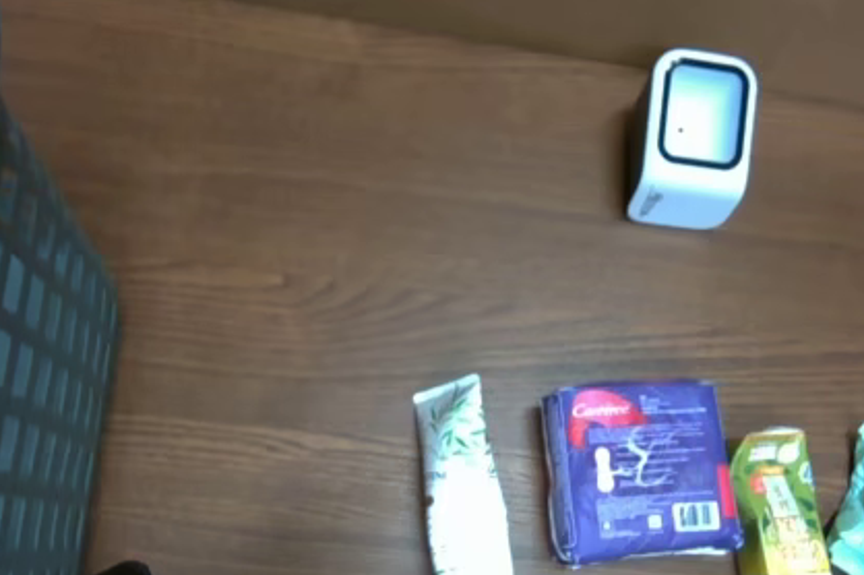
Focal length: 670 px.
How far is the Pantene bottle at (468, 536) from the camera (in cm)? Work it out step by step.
Actual size ≈ 5.2 cm
Edges: (431, 541), (506, 532)
Apparent size = sqrt((506 - 431)^2 + (541 - 532)^2) = 76 px
Depth = focal length * actual size / apparent size = 670 * 5.2 / 76 = 45.8 cm
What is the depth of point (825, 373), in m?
0.581
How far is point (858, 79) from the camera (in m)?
0.636
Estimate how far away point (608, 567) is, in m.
0.508
